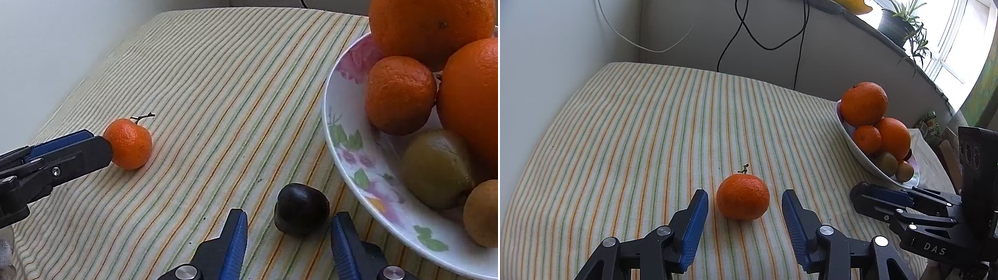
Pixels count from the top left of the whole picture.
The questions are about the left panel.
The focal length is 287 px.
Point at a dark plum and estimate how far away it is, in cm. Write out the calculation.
Position in the image: (301, 209)
Edges: (295, 236), (309, 185)
Size in the image = √((309 - 295)² + (236 - 185)²) = 53 px
Real size ≈ 2.4 cm
Distance from the camera = focal length · real size / size in the image = 287 · 2.4 / 53 = 13.0 cm
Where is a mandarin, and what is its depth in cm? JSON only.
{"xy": [127, 144], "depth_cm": 16.9}
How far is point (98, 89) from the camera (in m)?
0.28
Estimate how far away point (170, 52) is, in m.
0.28
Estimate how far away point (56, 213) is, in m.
0.17
